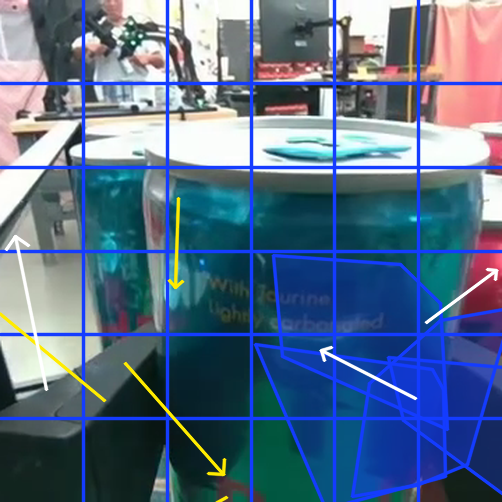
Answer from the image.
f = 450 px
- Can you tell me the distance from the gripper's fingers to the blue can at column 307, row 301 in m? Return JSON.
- {"value_m": 0.050}
